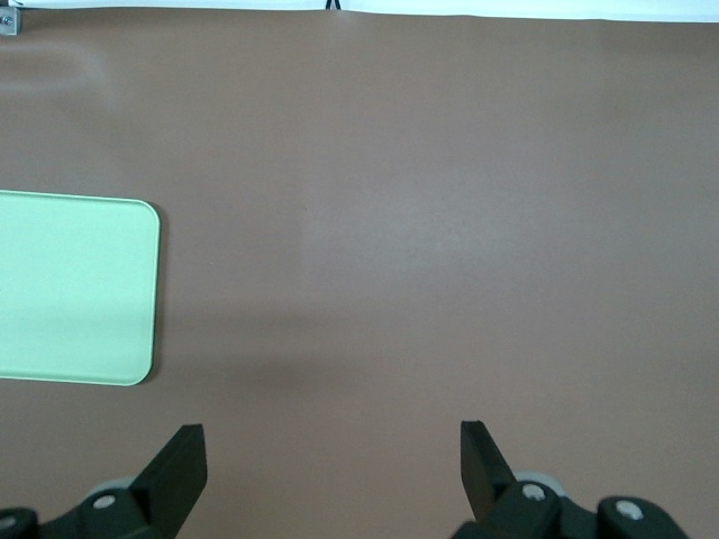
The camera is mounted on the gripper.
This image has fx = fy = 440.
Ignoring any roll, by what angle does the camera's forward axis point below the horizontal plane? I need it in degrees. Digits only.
89

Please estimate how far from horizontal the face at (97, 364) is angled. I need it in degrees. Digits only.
1

